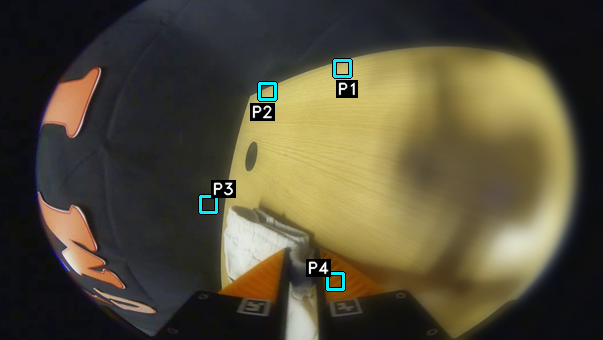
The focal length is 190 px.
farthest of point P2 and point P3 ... point P3
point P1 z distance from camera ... 6.0 in
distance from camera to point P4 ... 3.3 in
